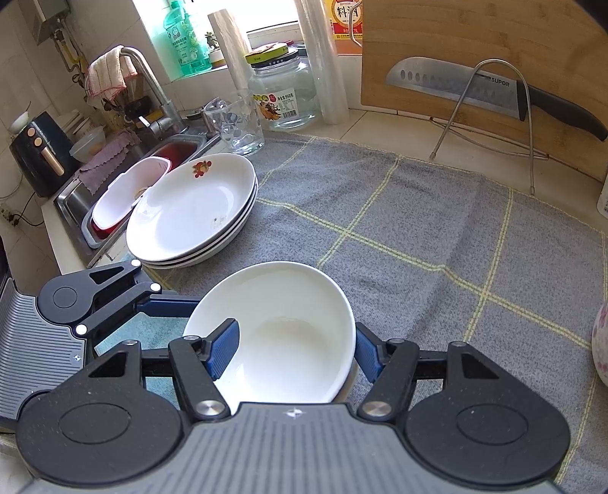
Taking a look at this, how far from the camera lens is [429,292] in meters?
0.223

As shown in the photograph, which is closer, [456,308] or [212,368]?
[212,368]

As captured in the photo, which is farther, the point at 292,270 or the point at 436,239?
the point at 436,239

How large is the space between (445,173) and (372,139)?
13.1 cm

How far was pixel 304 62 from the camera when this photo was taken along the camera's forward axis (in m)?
0.397

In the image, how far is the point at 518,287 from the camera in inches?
7.88

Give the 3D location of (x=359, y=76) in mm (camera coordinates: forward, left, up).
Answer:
(400, -112, 313)

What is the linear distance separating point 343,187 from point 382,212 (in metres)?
0.060

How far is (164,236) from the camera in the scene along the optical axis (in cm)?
34.2

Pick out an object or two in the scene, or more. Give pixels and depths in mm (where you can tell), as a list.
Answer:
- top white bowl (289, 334): 162 mm
- glass jar (285, 91)
- sink (95, 190): 817 mm

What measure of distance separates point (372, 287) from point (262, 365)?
0.423ft

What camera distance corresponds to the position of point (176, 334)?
26.2 centimetres

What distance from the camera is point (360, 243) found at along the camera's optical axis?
27.7cm

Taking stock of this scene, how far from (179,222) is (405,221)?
0.278m

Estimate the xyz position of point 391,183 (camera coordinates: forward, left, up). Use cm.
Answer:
(31.7, -11.6, 9.2)

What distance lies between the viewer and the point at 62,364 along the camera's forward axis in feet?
0.357

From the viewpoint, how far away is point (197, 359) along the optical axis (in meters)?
0.079

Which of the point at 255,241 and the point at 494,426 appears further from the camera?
the point at 255,241
